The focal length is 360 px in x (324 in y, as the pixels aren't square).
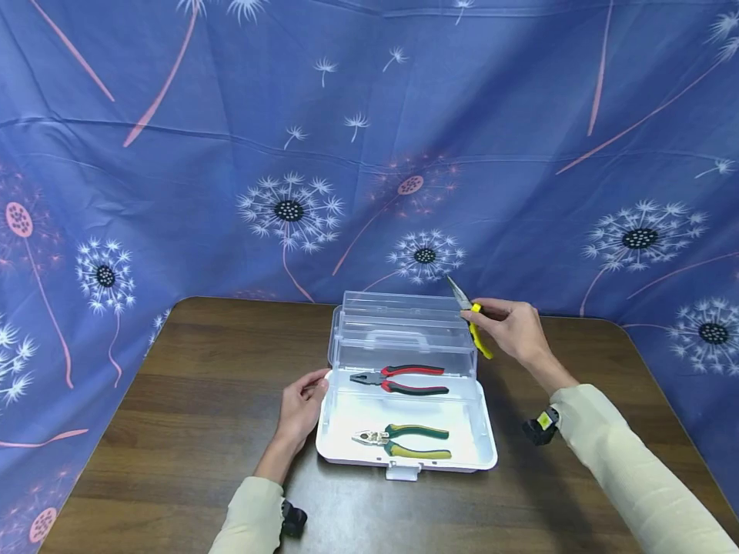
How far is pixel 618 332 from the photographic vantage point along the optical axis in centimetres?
82.9

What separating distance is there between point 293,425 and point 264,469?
6.9 centimetres

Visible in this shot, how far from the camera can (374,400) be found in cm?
68.0

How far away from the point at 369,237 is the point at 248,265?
260mm

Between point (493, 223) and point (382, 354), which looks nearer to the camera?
point (493, 223)

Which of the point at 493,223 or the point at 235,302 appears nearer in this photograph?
the point at 493,223

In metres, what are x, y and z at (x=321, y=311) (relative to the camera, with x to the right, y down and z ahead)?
(-0.112, 0.087, 0.819)

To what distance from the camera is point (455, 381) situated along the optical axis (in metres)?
0.65

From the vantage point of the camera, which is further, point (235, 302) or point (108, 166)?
point (235, 302)

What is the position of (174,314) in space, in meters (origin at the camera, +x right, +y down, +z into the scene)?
(-0.435, 0.094, 0.772)

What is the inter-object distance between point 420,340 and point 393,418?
0.628ft

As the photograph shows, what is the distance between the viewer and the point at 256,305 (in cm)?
81.8

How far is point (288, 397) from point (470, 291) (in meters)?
0.46

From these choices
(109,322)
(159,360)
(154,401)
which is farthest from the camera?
(159,360)

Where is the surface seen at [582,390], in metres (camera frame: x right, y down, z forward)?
(0.244, 0.144, 0.426)

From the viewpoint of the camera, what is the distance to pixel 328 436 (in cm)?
57.6

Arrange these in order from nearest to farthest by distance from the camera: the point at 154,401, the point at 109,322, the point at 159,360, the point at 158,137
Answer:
the point at 158,137
the point at 109,322
the point at 154,401
the point at 159,360

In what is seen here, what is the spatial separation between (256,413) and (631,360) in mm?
744

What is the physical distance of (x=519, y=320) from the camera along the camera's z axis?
1.696 feet

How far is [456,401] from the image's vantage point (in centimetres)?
67.7

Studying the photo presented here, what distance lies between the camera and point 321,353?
721 mm

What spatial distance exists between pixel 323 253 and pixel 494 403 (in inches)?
18.28

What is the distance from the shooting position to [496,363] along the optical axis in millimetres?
767
